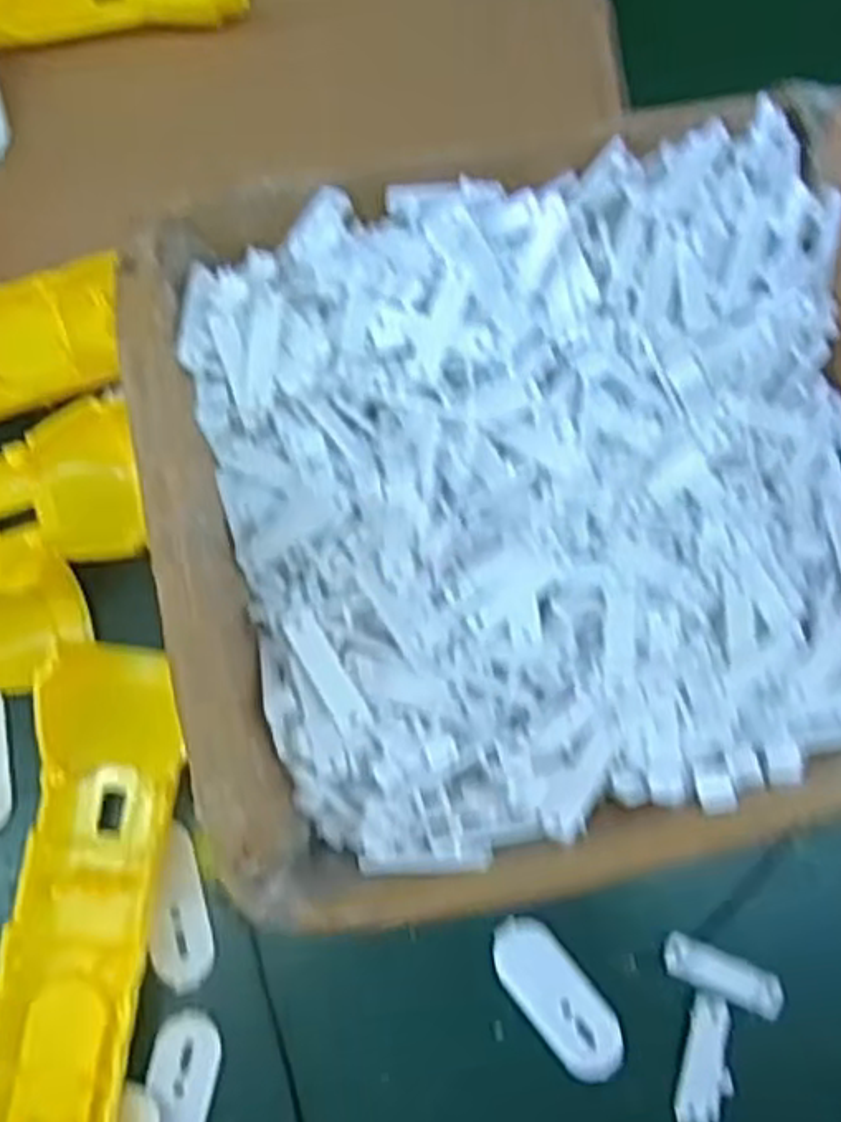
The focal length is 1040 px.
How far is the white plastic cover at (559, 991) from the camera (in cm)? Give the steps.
Endpoints: (500, 924), (616, 1074)
Actual size ≈ 5.9 cm
Size in pixels = √((616 − 500)² + (1074 − 924)²) = 190 px
Distance from the camera = focal length × actual size ÷ size in pixels = 1040 × 5.9 ÷ 190 = 32.3 cm
